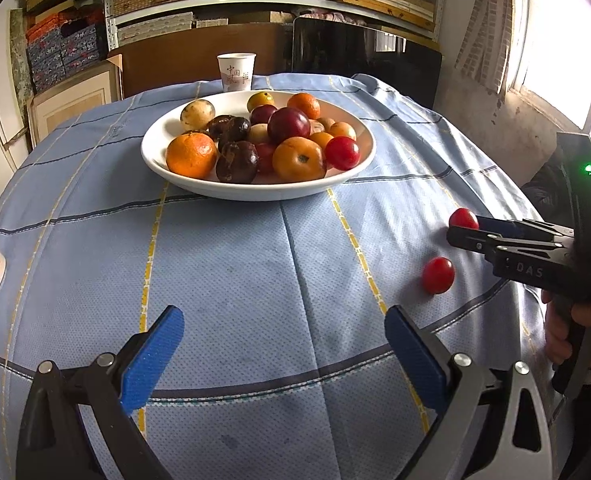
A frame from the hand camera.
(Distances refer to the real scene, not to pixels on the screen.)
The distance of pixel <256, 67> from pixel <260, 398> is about 1320mm.
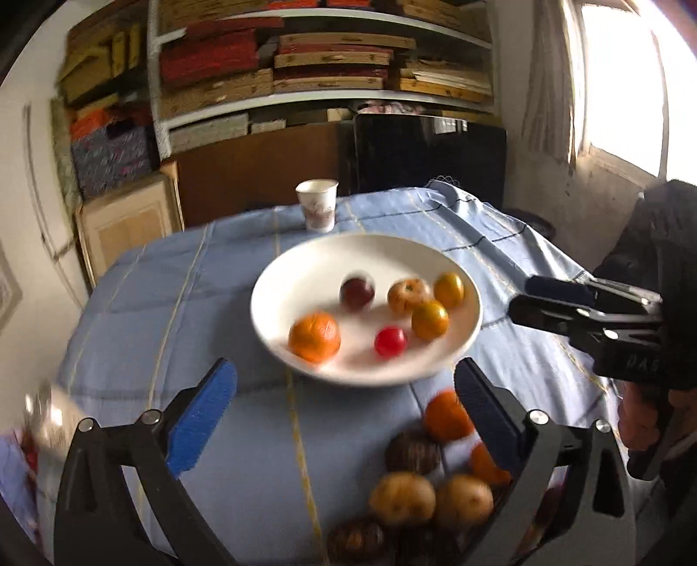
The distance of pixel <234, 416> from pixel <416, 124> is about 1358mm.
